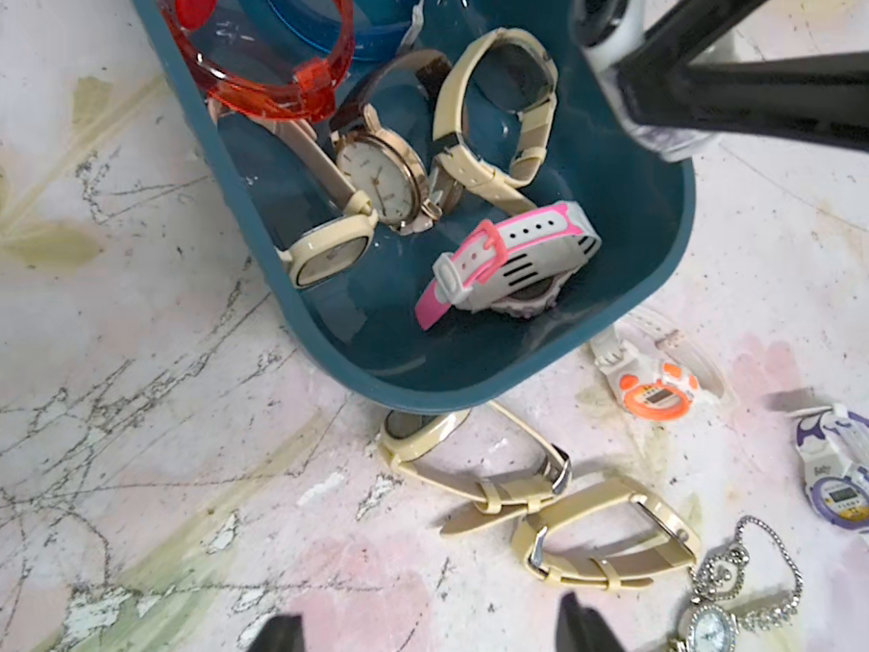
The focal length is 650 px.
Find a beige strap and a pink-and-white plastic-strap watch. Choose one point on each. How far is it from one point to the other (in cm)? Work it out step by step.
Beige strap: pixel (622, 573), depth ≈ 25.4 cm
Pink-and-white plastic-strap watch: pixel (519, 253), depth ≈ 23.9 cm
Offset across the image ≈ 12.5 cm
Depth offset = 25.4 - 23.9 = 1.5 cm
Distance = √(offset across the image² + depth offset²) = √(12.5² + 1.5²) = 12.6 cm
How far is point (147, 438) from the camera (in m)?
0.22
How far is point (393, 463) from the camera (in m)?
0.22
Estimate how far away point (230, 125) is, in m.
0.25
